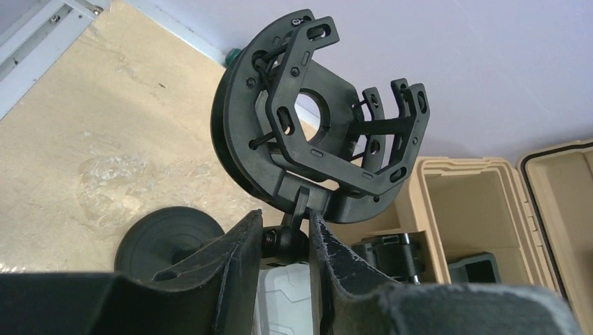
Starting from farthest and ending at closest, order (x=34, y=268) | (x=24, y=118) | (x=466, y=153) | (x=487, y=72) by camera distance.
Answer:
(x=466, y=153)
(x=487, y=72)
(x=24, y=118)
(x=34, y=268)

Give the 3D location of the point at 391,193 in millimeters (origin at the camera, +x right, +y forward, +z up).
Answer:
(47, 157, -12)

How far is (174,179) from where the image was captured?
1.075ft

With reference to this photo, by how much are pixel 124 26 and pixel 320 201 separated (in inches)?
13.44

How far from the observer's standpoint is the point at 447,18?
11.87 inches

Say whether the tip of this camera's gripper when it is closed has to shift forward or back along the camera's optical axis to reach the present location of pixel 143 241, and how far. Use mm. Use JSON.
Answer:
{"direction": "forward", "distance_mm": 133}

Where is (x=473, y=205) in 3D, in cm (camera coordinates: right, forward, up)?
(25.4, 43.9, -5.2)

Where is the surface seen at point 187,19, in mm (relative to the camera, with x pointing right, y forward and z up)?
(-148, 389, 197)

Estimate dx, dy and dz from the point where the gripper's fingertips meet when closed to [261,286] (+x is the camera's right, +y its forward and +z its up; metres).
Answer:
(-0.034, 0.167, -0.098)

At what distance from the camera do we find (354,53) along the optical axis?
37.0 centimetres

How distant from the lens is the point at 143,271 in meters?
0.275

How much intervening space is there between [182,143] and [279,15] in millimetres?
188

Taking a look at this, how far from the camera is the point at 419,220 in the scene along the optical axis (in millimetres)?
271

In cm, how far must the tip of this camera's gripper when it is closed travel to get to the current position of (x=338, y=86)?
7.6

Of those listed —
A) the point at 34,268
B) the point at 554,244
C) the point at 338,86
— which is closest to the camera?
the point at 338,86

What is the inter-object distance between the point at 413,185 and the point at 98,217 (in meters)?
0.297

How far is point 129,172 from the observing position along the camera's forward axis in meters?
0.305

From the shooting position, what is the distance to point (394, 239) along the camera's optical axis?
0.288 meters

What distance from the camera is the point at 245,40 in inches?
15.72

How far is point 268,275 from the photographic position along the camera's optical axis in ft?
1.029

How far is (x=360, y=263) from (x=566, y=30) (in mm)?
342

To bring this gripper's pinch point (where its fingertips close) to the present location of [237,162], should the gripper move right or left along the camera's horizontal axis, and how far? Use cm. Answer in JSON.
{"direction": "left", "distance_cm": 1.9}

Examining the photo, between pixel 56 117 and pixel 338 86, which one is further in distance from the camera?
pixel 56 117

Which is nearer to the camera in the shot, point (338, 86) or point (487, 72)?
point (338, 86)

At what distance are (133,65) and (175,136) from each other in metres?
0.092

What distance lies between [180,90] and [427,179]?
309 mm

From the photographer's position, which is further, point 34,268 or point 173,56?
point 173,56
